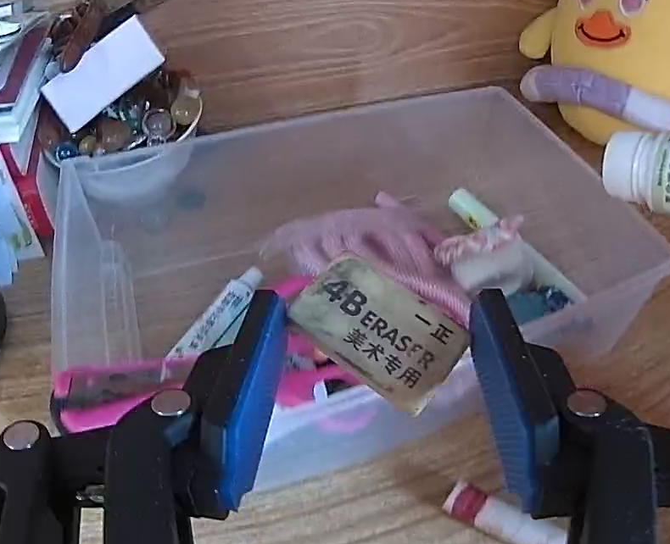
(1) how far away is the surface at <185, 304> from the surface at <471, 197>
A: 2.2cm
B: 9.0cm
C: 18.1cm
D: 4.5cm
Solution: C
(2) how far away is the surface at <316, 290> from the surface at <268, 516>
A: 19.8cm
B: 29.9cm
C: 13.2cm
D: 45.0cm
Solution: C
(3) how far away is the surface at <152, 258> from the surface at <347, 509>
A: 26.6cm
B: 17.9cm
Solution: B
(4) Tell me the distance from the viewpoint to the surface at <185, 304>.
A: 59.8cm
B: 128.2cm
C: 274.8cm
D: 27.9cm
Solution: D
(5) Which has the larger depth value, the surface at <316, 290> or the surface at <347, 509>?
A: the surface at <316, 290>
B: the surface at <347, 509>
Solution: B
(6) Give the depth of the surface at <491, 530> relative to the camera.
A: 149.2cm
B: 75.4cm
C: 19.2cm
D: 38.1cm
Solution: C
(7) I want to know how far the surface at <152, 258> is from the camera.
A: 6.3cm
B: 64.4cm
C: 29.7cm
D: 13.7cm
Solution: C
